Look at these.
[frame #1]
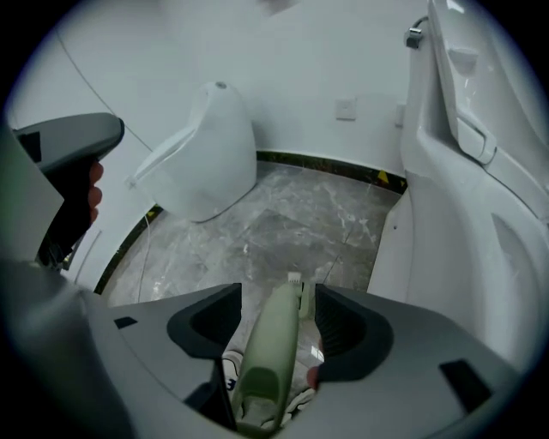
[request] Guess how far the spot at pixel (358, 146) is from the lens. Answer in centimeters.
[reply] 47.6 cm
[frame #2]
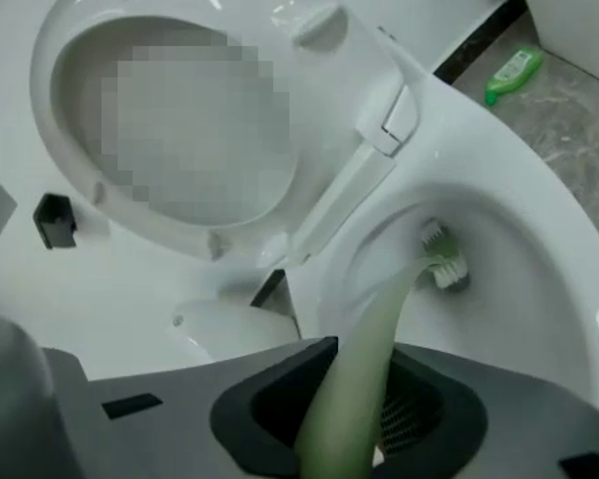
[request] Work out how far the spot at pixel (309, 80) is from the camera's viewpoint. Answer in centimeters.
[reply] 15.0 cm
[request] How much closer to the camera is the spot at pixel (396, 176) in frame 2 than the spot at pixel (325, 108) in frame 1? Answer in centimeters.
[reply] 24.5 cm
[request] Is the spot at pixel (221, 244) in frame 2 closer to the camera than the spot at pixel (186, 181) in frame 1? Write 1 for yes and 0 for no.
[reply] 1
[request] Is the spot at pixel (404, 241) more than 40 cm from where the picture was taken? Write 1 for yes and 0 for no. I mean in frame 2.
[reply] 0
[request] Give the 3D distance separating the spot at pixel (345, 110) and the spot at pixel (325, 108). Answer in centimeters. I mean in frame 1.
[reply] 8.9 cm
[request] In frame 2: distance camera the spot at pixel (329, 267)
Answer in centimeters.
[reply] 29.0 cm
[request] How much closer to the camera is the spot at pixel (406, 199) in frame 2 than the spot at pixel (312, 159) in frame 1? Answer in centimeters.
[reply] 48.1 cm
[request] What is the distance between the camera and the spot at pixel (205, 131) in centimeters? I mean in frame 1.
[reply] 41.2 cm
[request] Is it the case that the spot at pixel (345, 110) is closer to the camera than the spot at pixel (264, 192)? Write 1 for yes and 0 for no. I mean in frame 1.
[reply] 1
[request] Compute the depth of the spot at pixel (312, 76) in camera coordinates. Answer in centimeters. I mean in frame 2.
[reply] 14.8 cm
